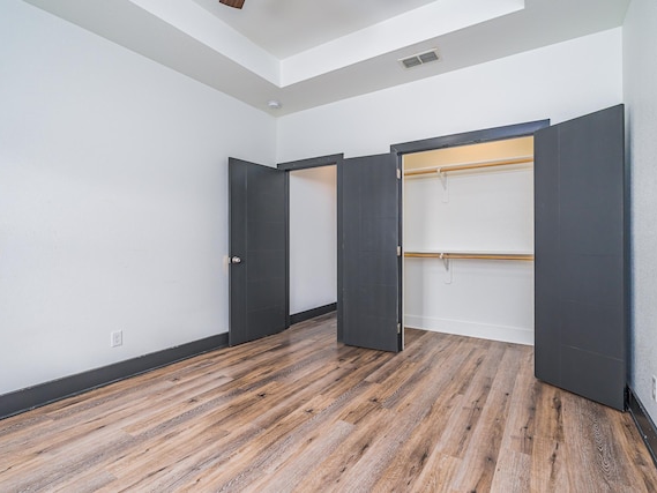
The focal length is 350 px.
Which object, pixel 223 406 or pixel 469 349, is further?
pixel 469 349

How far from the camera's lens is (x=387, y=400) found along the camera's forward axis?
99.8 inches

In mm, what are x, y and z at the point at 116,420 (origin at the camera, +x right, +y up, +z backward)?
(-1388, -1144, -2320)

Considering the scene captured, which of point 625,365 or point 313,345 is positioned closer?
point 625,365

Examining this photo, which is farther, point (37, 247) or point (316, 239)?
point (316, 239)

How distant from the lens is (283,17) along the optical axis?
10.1ft

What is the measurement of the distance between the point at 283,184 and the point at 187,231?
150 centimetres

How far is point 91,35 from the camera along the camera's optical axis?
9.29ft

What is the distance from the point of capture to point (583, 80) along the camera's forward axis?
2.79 m

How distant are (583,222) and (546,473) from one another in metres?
1.70

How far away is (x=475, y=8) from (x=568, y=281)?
7.29 ft

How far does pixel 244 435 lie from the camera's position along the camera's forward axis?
2099 millimetres

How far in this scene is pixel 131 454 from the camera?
1946mm

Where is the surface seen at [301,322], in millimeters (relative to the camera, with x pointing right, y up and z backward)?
(-374, -1097, -4999)

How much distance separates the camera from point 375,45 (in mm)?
3160

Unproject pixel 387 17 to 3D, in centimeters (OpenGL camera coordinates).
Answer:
(53, 203, -306)

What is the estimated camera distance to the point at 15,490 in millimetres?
1688

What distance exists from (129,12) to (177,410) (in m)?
2.87

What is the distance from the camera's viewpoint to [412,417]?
228 centimetres

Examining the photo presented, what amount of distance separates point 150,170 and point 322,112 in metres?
2.12

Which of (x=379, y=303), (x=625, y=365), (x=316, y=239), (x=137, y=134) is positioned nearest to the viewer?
(x=625, y=365)

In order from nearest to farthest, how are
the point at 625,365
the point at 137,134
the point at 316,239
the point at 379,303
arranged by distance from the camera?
the point at 625,365 → the point at 137,134 → the point at 379,303 → the point at 316,239

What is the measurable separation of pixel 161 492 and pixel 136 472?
246 millimetres
